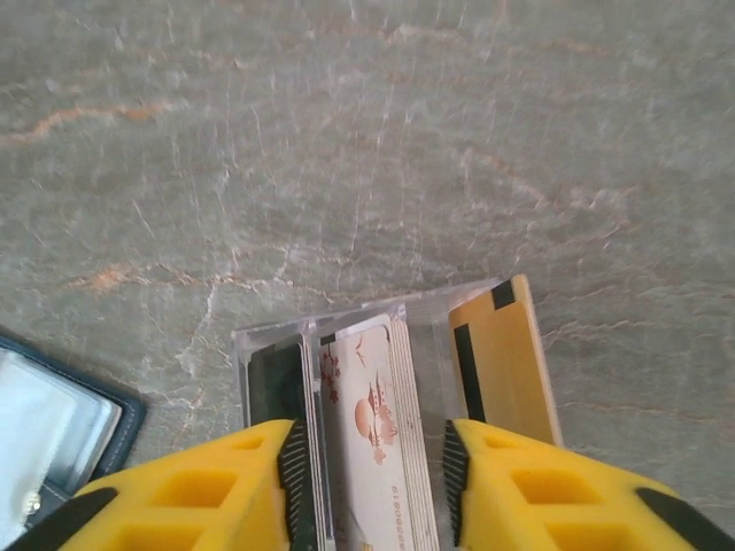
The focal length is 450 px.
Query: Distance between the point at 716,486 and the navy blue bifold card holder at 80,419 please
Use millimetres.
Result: Estimated: 271 millimetres.
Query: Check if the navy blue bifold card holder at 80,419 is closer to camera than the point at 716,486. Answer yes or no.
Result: no
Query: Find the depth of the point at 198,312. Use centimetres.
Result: Around 22.3 centimetres.
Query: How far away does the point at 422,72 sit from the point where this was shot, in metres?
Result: That's 0.240 metres.
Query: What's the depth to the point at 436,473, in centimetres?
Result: Somewhere near 18.5 centimetres.
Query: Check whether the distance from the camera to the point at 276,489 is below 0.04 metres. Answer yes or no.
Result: no
